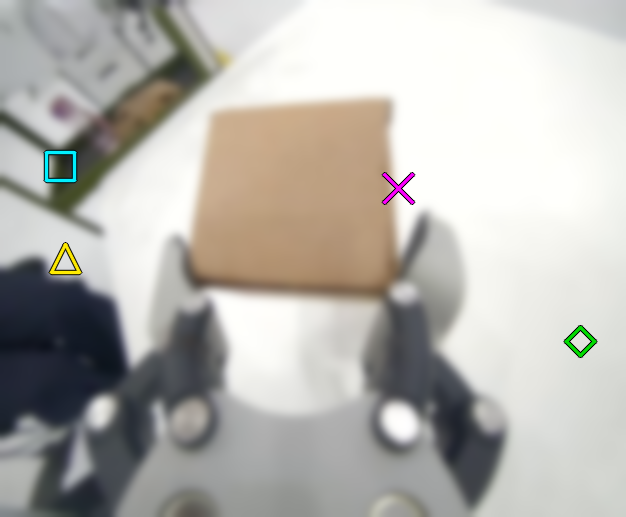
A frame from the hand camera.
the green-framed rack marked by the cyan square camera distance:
90.3 centimeters
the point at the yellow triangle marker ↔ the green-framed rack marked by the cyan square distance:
97.4 centimeters
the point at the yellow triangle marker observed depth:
159.5 centimeters
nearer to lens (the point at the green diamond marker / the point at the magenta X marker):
the point at the green diamond marker
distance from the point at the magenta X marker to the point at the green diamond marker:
17.5 centimeters
